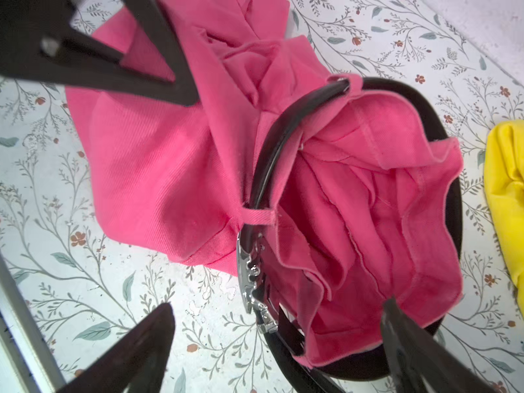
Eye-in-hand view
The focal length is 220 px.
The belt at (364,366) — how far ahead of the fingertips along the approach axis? Roughly 5.4 centimeters ahead of the tips.
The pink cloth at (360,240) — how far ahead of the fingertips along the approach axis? Roughly 13.2 centimeters ahead of the tips.
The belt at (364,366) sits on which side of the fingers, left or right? That's right.
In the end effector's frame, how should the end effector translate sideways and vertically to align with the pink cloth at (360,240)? Shift 8.9 centimeters right and 6.5 centimeters down.
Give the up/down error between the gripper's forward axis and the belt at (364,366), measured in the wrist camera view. Move 13.8 centimeters down.
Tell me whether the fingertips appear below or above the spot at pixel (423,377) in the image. The fingertips appear above the spot at pixel (423,377) in the image.
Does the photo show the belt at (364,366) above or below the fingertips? The belt at (364,366) appears below the fingertips in the photo.
